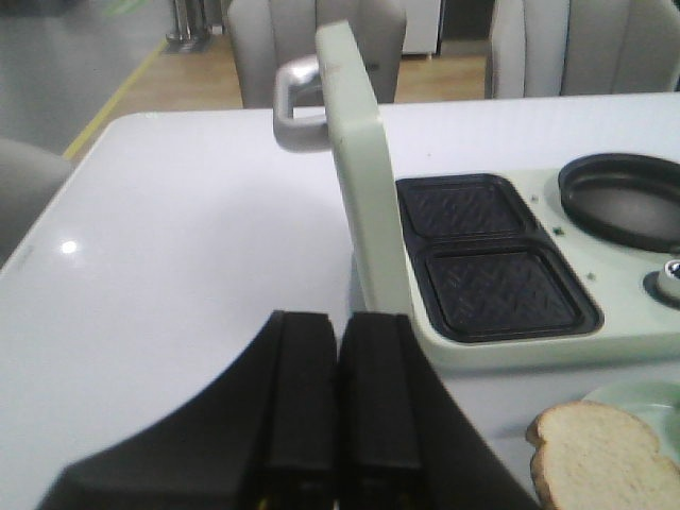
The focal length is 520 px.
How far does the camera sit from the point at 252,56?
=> 145.4 cm
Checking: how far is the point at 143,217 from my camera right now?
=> 64.2 cm
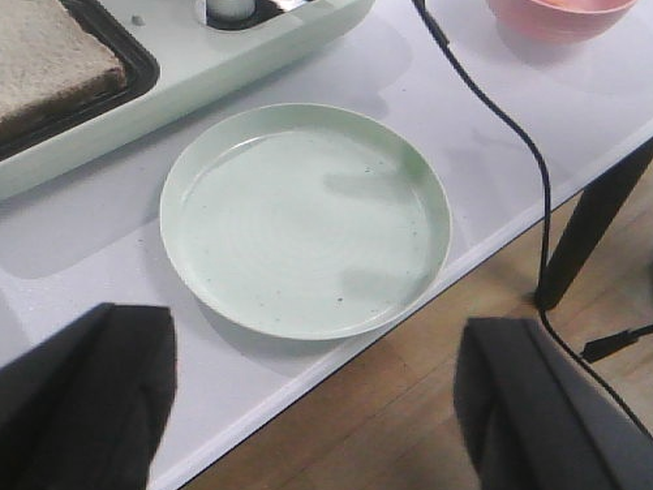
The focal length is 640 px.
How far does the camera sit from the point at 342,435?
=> 114.4 cm
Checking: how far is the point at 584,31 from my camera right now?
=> 50.7 cm
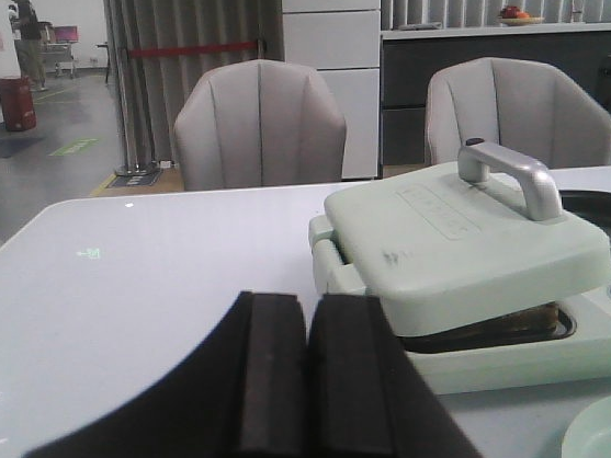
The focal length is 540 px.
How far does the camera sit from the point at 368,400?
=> 7.9 cm
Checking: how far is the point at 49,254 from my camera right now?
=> 69.4 cm
